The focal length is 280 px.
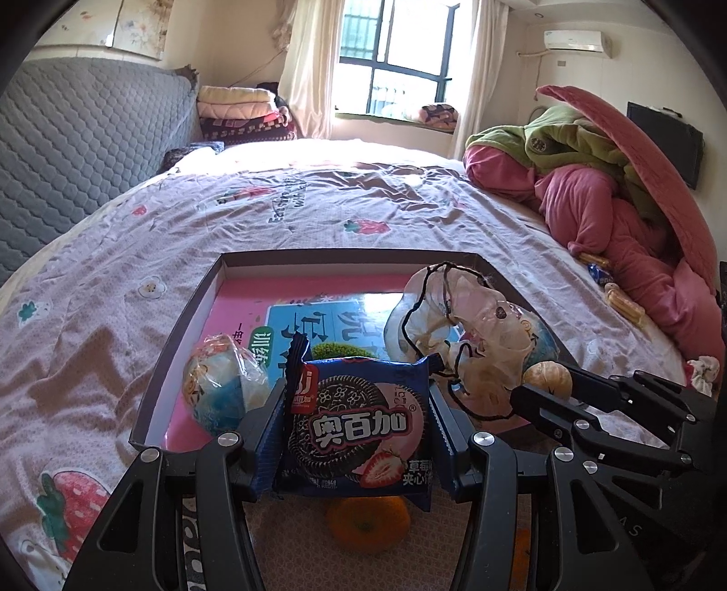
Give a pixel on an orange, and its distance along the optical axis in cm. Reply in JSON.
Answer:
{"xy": [368, 523], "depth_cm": 9.8}

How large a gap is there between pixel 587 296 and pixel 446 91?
361.5cm

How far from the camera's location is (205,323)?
0.225 m

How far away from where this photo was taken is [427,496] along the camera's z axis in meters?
0.082

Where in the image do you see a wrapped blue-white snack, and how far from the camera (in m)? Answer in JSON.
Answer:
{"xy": [224, 387], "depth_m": 0.122}

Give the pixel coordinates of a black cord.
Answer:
[463, 344]

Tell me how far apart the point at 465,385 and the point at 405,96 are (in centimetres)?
373.9

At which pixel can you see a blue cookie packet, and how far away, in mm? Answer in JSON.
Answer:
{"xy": [358, 432], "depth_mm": 90}

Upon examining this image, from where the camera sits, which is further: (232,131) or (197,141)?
(232,131)

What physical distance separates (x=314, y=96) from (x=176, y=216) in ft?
7.555

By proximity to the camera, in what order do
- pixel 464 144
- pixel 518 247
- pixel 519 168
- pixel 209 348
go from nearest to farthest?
pixel 209 348 → pixel 518 247 → pixel 519 168 → pixel 464 144

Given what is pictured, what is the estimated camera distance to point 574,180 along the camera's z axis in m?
0.484

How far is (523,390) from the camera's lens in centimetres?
12.4

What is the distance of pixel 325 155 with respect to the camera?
2.783 ft

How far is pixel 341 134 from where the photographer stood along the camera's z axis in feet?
7.618

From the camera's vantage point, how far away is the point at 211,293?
247 mm

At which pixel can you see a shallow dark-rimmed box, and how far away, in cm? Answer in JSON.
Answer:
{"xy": [181, 328], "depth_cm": 18.5}

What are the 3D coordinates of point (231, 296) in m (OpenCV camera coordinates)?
(-0.127, -0.015, 0.259)

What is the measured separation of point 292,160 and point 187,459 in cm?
87.5

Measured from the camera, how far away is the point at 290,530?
0.107 m

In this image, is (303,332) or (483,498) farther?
(303,332)

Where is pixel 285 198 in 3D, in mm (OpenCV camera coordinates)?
(-137, -210, 480)
